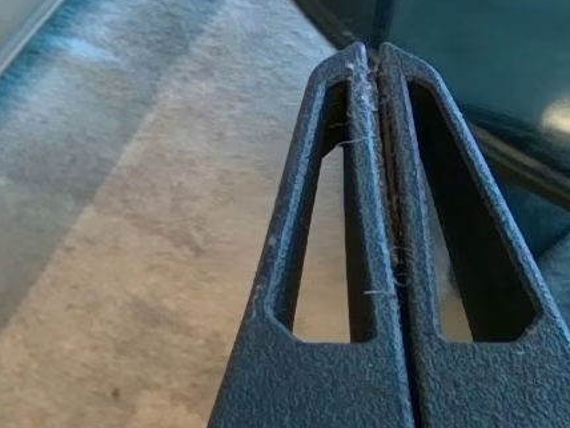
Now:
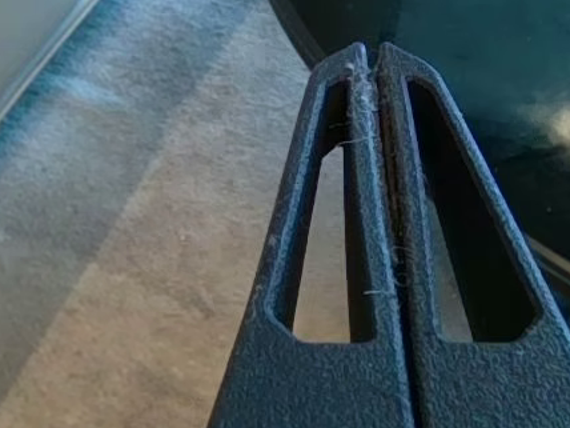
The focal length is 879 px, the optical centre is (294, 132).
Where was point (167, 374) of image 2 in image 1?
[159, 305]
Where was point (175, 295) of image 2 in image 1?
[167, 235]
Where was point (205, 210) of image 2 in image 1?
[197, 159]
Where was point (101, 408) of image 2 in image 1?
[97, 335]
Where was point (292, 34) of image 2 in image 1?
out of view
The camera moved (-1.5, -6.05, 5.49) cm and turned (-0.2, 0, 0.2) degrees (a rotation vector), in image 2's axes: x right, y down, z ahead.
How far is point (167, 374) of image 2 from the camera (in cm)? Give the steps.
Match in image 1: (159, 305)
Lens distortion: small
Without the rotation = (159, 305) rotated by (0.2, 0, -0.2) degrees = (160, 302)
Parallax in y = 302 - 374 = -72 px
Pixels from centre = 302 - 132 = 170 px
Depth = (focal length * move down - pixels from centre * move ahead) / parallax = (879 * (-6.05) - 170 * 5.49) / (-72) = (-5317.95 - 933.3) / (-72) = -6251.25 / (-72) = 86.8 cm
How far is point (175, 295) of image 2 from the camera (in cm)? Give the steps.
Match in image 1: (167, 235)
Lens distortion: small
Without the rotation = (167, 235) rotated by (0.2, 0, -0.2) degrees = (167, 232)
Parallax in y = 232 - 295 = -63 px
Pixels from centre = 232 - 132 = 100 px
Depth = (focal length * move down - pixels from centre * move ahead) / parallax = (879 * (-6.05) - 100 * 5.49) / (-63) = (-5317.95 - 549) / (-63) = -5866.95 / (-63) = 93.1 cm
